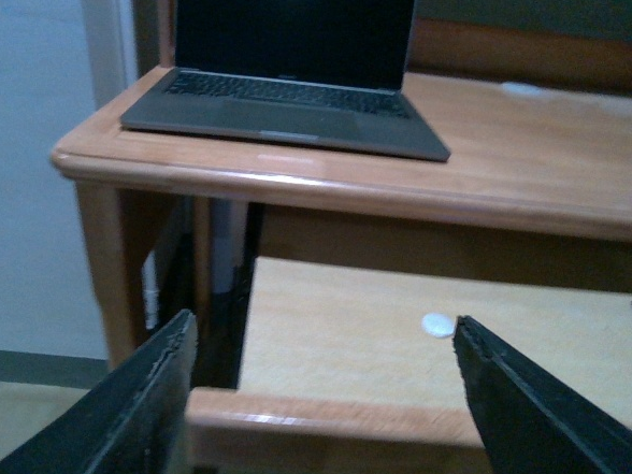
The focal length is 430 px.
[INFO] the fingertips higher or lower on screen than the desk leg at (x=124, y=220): lower
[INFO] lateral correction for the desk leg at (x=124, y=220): left
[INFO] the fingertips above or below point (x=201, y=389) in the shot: above
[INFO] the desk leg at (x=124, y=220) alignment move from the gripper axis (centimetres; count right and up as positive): (-15.4, -10.7)
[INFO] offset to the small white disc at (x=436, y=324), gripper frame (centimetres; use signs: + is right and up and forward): (10.5, -15.1, 17.3)
